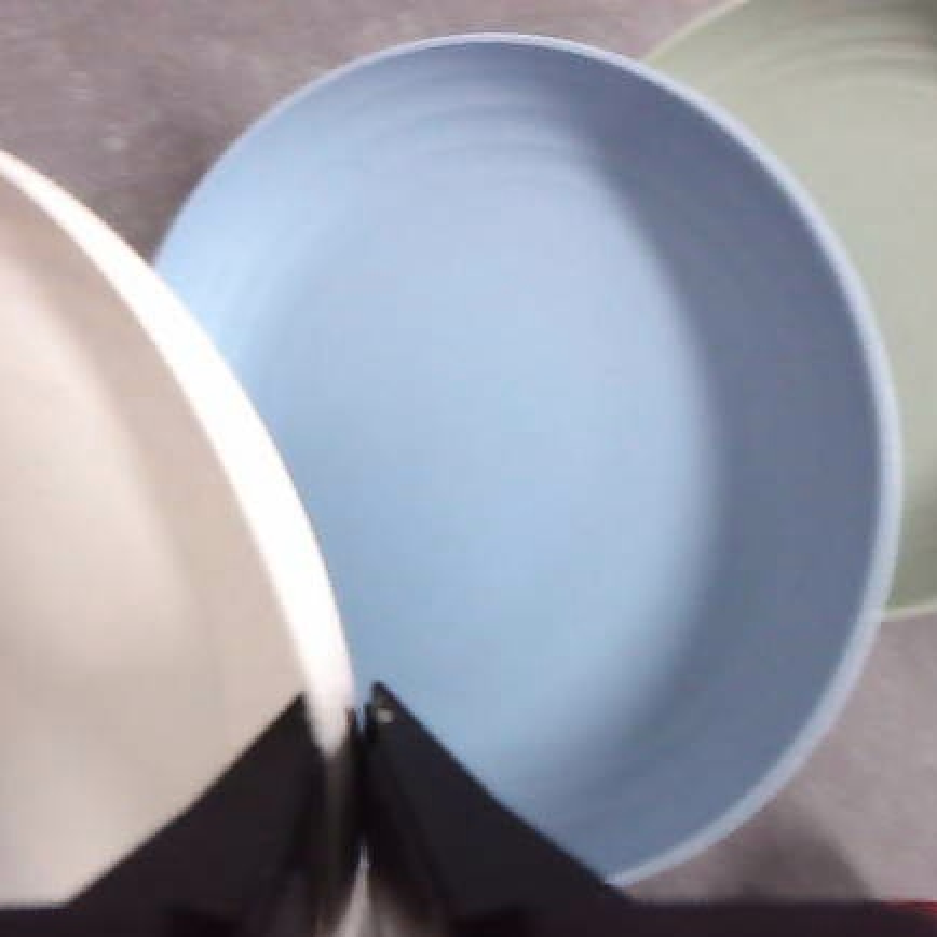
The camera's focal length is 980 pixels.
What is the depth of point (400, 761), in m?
0.106
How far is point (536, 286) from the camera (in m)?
0.237
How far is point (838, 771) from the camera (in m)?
0.352
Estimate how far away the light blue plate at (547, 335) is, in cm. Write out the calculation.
Physical span ~ 18.2 cm
Opposite edges: (400, 51), (763, 798)
Span in pixels = sqrt((763 - 400)**2 + (798 - 51)**2) = 831 px
Depth = focal length * physical span / span in pixels = 980 * 18.2 / 831 = 21.5 cm
